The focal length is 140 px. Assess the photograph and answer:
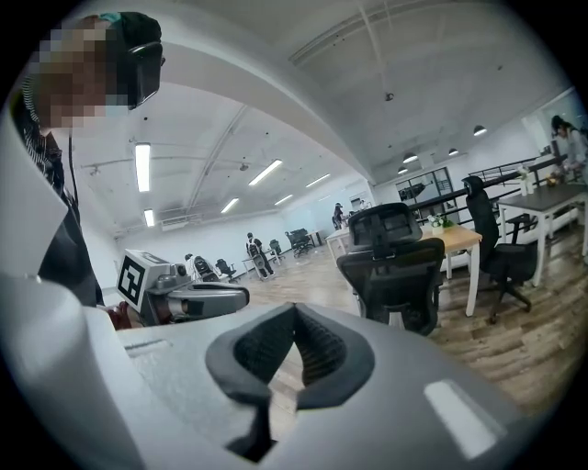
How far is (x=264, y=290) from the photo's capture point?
3.551 m

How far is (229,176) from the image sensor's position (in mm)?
4263

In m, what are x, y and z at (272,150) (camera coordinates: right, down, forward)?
(-0.672, -2.521, 3.767)

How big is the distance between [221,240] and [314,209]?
4515mm

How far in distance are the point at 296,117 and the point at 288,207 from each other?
18.413 feet

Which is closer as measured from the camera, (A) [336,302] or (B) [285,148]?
(A) [336,302]

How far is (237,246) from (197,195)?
280.2cm

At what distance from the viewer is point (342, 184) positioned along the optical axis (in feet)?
21.047

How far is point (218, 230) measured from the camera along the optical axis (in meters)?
5.643

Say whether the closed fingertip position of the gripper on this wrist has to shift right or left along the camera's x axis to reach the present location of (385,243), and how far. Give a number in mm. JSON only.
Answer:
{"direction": "right", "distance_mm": 369}

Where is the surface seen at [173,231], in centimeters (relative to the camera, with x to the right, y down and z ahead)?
(-489.0, -8.6, 453.2)

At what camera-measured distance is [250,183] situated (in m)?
3.628

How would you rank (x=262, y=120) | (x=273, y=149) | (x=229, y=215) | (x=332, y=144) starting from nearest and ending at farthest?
(x=332, y=144) → (x=262, y=120) → (x=273, y=149) → (x=229, y=215)

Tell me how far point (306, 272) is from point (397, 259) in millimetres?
3526

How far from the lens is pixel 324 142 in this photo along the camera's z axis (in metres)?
1.639

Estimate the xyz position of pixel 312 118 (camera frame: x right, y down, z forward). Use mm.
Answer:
(178, -1138, 1133)

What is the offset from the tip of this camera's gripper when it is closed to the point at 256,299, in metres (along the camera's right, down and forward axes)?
(-0.910, 1.539, 2.997)

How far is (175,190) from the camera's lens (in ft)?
10.833

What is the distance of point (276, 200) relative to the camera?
6.652 meters

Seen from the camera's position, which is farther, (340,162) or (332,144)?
(340,162)

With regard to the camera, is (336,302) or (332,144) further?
(336,302)

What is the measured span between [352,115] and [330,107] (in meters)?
0.804

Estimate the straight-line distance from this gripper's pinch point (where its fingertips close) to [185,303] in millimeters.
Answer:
163

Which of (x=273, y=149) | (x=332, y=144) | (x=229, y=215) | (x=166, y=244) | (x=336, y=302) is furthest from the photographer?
(x=229, y=215)

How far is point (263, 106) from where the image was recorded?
82.1 centimetres

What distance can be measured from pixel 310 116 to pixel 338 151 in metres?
1.134

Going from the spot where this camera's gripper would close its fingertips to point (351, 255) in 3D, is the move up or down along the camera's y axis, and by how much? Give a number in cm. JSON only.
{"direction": "down", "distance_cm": 5.4}
